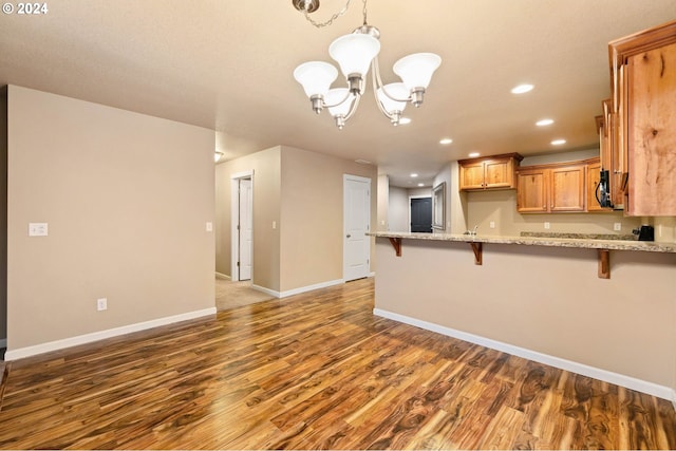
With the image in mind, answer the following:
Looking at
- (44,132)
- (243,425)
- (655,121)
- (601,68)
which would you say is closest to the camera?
(655,121)

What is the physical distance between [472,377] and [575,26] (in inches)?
96.3

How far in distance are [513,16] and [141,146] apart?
11.8 feet

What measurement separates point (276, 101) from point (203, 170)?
1540 millimetres

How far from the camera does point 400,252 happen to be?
12.1 ft

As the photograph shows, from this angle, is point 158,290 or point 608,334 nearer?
point 608,334

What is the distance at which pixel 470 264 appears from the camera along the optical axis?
10.2ft

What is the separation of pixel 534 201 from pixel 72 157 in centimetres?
634

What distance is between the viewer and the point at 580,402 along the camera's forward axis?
205cm

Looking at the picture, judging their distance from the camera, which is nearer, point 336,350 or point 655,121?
point 655,121

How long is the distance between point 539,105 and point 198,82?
3171 millimetres

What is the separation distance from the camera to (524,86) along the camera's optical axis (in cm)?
258

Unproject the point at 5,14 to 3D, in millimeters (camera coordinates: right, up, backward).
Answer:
(-1851, 1177, -1709)

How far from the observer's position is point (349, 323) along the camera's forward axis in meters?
3.59

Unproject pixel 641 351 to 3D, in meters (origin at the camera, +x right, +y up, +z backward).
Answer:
(2.19, -0.91, -2.21)

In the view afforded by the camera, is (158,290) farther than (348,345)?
Yes

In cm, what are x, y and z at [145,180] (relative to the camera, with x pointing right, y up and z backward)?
(-215, 51, -343)

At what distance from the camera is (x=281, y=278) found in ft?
15.5

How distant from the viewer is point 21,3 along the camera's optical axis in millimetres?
1648

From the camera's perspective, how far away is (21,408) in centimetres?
201

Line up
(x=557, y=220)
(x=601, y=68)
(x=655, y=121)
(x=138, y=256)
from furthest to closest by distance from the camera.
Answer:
(x=557, y=220), (x=138, y=256), (x=601, y=68), (x=655, y=121)

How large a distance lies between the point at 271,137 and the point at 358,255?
9.62ft

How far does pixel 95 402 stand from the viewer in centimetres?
207
